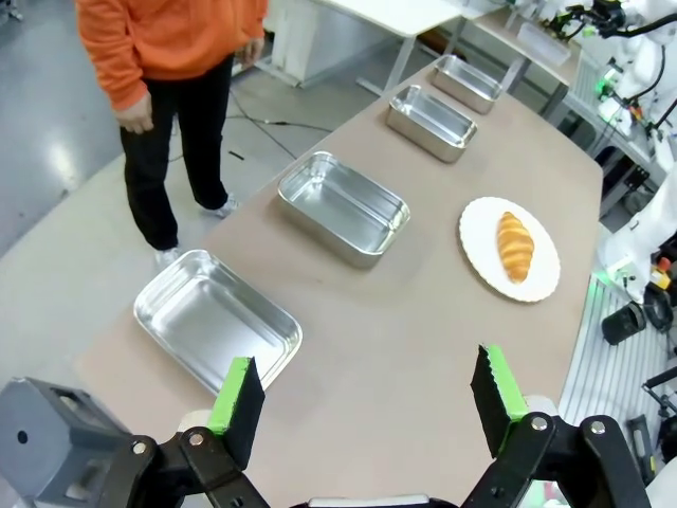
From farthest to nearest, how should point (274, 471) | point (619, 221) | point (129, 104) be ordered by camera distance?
point (619, 221) → point (129, 104) → point (274, 471)

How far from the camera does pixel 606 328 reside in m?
0.80

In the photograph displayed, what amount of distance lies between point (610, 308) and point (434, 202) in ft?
2.10

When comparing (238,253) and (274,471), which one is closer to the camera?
(274,471)

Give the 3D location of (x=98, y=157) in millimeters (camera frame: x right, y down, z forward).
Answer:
(-1208, -517, 1631)

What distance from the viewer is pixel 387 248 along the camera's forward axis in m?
0.55

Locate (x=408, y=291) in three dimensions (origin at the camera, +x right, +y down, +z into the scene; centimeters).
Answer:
(10.6, 4.8, 56.9)

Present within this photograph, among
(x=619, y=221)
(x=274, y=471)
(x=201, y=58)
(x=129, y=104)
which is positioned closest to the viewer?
(x=274, y=471)

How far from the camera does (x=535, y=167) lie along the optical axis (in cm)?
83.1

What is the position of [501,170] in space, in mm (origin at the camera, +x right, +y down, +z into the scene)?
(362, -196, 783)

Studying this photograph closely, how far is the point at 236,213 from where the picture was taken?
1.847 ft

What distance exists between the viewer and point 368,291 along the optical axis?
0.55 m

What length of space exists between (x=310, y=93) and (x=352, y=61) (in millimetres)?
545

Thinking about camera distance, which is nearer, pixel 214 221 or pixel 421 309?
pixel 421 309

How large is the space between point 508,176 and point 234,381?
0.81m

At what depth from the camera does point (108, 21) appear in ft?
1.73

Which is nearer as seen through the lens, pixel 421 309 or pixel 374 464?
pixel 374 464

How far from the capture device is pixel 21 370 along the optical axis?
1.08m

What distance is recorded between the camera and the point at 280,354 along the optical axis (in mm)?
453

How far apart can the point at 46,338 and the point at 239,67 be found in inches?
73.88

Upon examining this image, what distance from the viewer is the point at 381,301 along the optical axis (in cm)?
54.9

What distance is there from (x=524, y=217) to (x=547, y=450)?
0.71m

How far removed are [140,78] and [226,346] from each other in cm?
62.4
